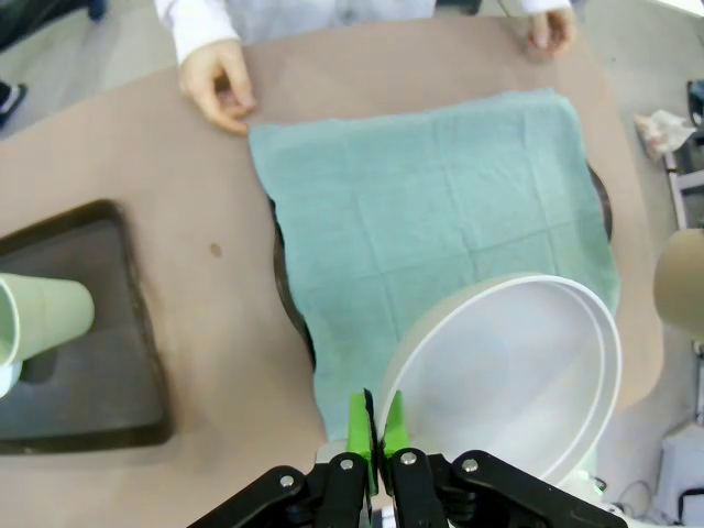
Operator: From where the camera stands, is the spot at pixel [219, 28] or the spot at pixel [525, 309] closer?
Robot: spot at pixel [525, 309]
Operator: I'm wondering how far the spot at pixel [110, 175] is from the spot at pixel [213, 273]. In inches, please. Digits only.
Robot: 6.6
Operator: Is the spot at pixel [546, 61] further away from the camera than the spot at pixel [213, 273]?
Robot: Yes.
Operator: Which is nearer to us in this shot, the spot at pixel [110, 175] or the spot at pixel [502, 252]?
Robot: spot at pixel [110, 175]
Operator: What's the z-distance of the spot at pixel [429, 204] from the camera (inches)? Digits only.
Robot: 17.9
